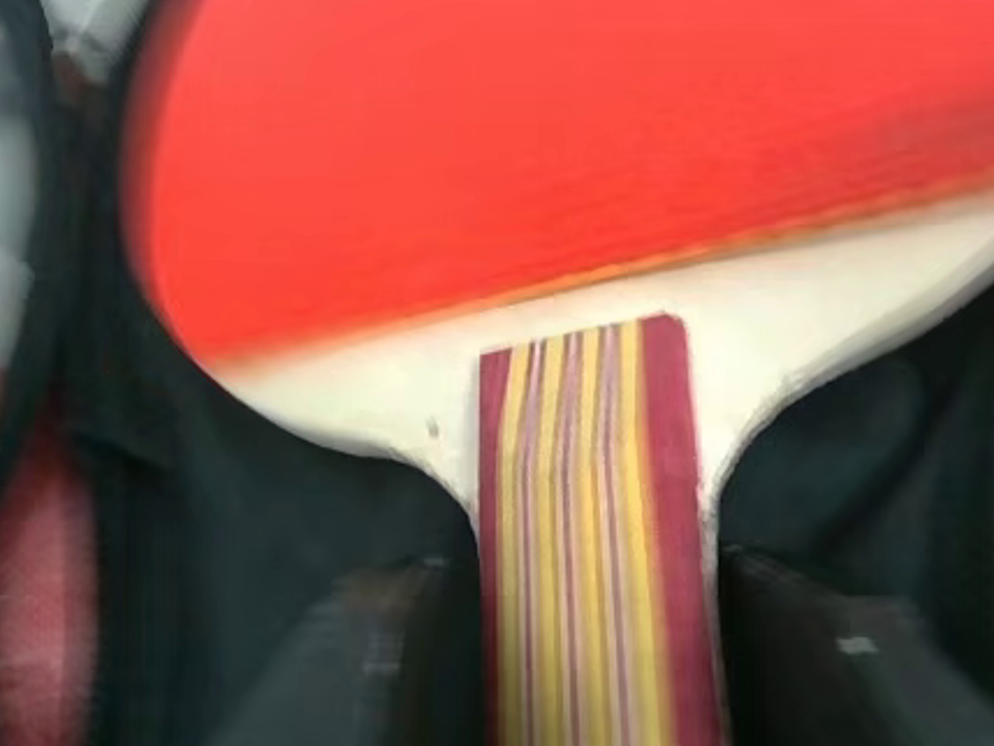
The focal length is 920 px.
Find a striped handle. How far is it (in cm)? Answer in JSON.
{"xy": [596, 696], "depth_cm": 8.9}
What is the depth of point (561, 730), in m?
0.089
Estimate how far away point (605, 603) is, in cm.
9.3
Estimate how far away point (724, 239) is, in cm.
11.0
